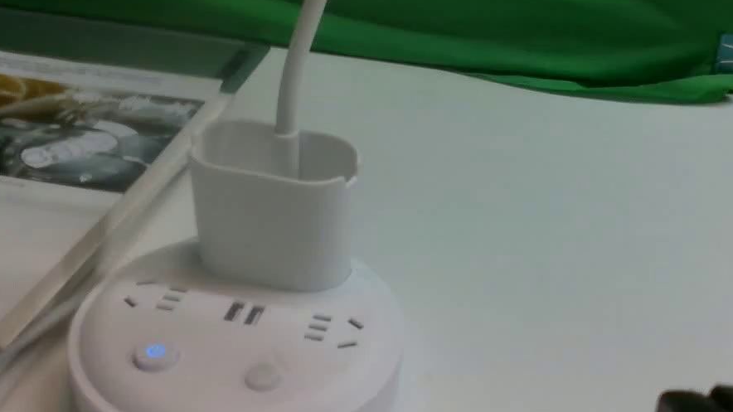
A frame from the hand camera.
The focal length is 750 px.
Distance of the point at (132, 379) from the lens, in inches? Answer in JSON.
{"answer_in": 11.2}

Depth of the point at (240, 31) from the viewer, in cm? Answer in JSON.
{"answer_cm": 66.6}

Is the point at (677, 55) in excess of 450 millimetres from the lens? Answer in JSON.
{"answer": true}

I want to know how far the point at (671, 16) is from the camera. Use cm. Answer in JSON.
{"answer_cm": 61.1}

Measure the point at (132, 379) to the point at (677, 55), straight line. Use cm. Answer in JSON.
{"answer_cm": 52.2}

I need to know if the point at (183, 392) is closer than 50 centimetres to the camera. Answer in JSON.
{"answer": true}

